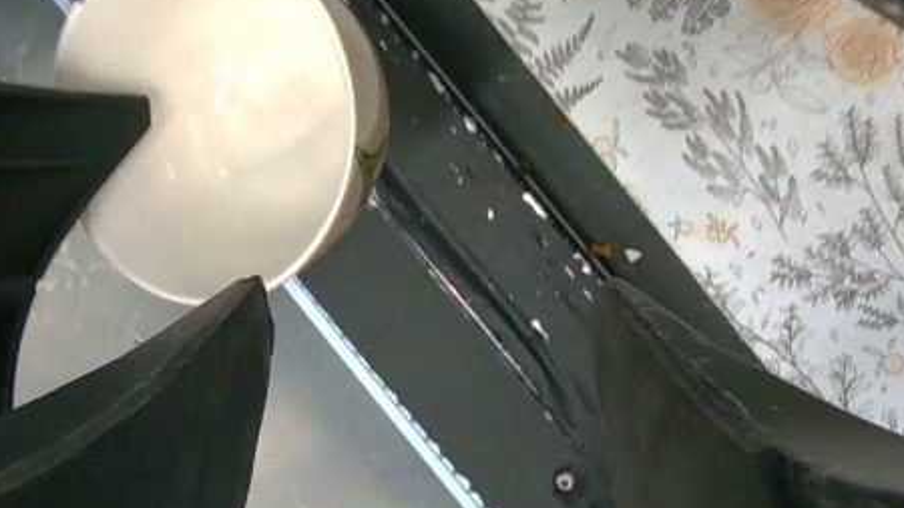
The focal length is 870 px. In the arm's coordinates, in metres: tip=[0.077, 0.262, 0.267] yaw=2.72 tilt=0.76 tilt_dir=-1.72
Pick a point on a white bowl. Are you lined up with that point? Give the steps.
White bowl: pixel (207, 27)
Spot straight below the gripper: (576, 146)
Gap right in the image ≈ -0.114 m
Gap up in the image ≈ 0.052 m
Image right, in the arm's axes = (cos(yaw), sin(yaw)) = (cos(2.72), sin(2.72)) = (-0.912, 0.409)
Image up, in the arm's axes = (-sin(yaw), cos(yaw)) = (-0.409, -0.912)
Move = gap right × image right + gap up × image up = -0.114 × (-0.912, 0.409) + 0.052 × (-0.409, -0.912) = (0.083, -0.094) m
Target = tip + move = (0.077, 0.262) + (0.083, -0.094) = (0.160, 0.168) m
Distance to move = √(0.083² + (-0.094)²) = 0.125 m
Lined up (within 0.02 m)? 0.125 ≥ 0.02, so no
